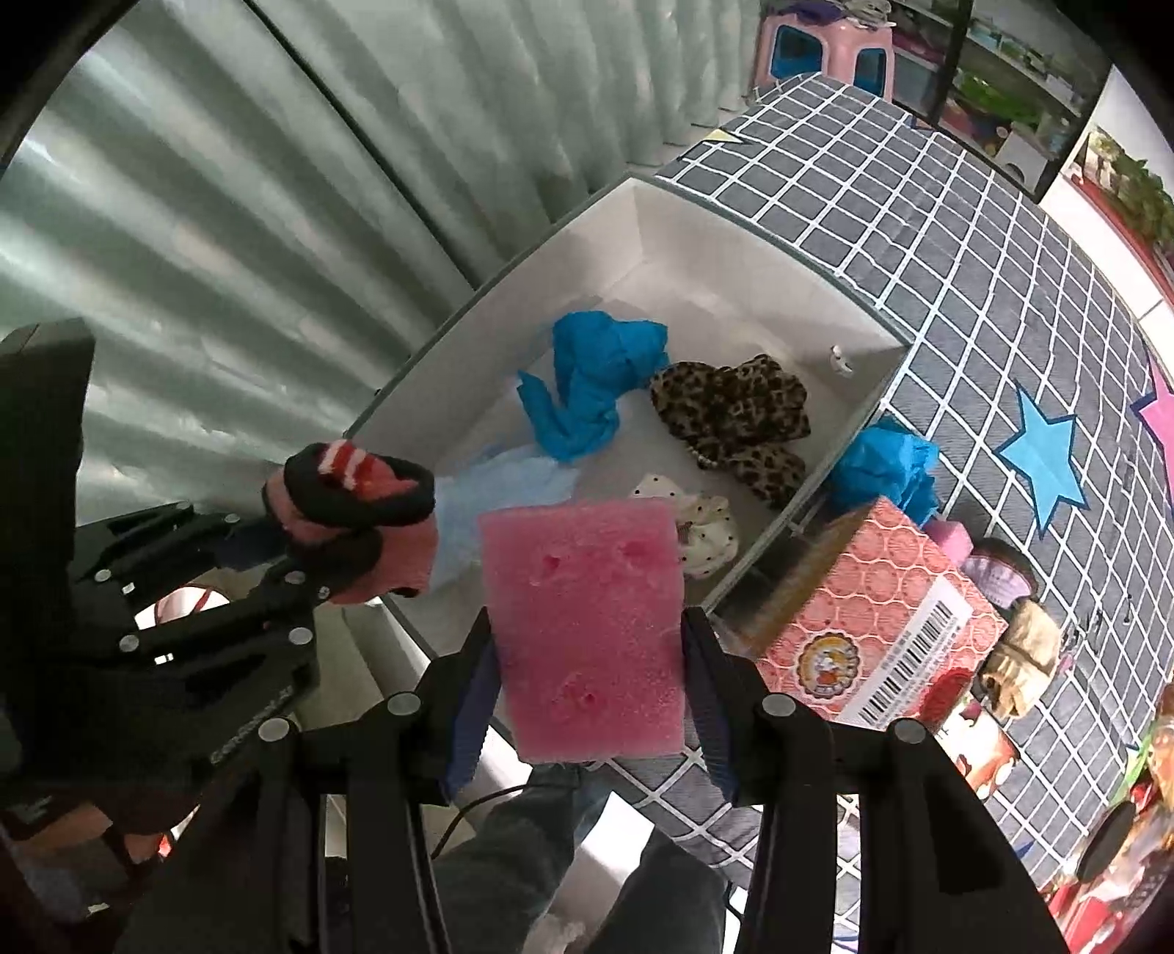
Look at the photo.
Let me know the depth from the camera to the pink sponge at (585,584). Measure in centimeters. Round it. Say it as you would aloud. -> Ten centimetres.
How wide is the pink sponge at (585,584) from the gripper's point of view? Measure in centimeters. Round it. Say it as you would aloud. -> Four centimetres.
